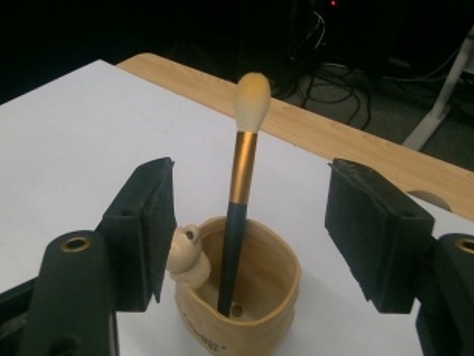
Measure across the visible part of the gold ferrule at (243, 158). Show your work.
Physical size ≈ 4.5 cm
Edges: (238, 203), (247, 132)
Size in the image = sqrt((247 - 238)^2 + (203 - 132)^2) = 72 px
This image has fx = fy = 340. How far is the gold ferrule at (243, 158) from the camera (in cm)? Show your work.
Distance from the camera = focal length * physical size / size in the image = 340 * 4.5 / 72 = 21.2 cm
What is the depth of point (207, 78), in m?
0.568
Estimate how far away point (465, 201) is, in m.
0.346
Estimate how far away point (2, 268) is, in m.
0.301
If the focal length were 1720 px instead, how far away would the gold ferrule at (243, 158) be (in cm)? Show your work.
Distance from the camera = focal length * physical size / size in the image = 1720 * 4.5 / 72 = 107.5 cm
